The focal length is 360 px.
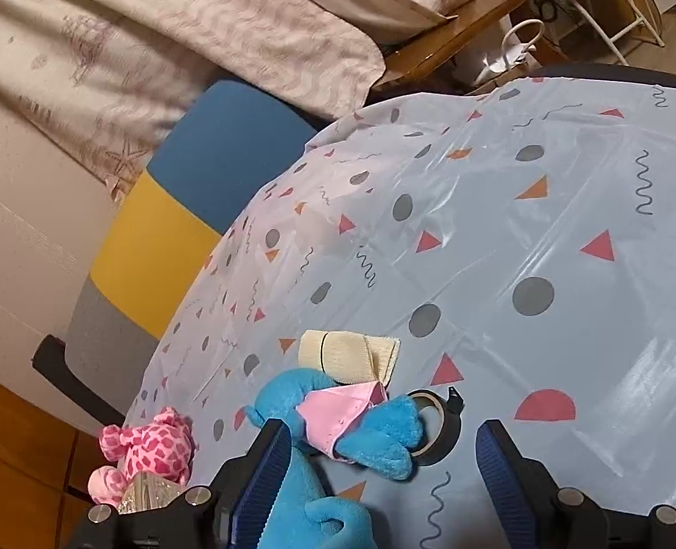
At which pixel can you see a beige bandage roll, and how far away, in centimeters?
(348, 356), 27.8 centimeters

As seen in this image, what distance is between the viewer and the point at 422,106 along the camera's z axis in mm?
553

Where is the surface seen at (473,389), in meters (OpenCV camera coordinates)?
(0.087, 0.073, 0.211)

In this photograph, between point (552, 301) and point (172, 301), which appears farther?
point (172, 301)

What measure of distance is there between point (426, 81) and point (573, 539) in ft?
2.701

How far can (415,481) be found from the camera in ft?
0.653

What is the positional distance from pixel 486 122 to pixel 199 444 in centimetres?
57.5

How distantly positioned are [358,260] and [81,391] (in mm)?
1286

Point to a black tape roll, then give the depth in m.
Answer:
[436, 428], 0.213 m

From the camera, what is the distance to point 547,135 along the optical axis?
0.293 meters

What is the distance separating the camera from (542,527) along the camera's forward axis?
5.2cm

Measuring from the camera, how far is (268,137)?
891mm

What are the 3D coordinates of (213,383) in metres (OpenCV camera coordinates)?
(-0.203, 0.167, 0.531)

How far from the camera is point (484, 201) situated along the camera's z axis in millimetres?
305

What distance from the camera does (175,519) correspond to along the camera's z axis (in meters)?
0.060

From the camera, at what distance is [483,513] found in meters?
0.152

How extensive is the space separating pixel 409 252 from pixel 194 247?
0.750 meters

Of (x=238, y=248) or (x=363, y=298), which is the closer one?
(x=363, y=298)

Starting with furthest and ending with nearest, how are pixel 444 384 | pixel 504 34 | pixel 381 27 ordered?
pixel 381 27 > pixel 504 34 > pixel 444 384
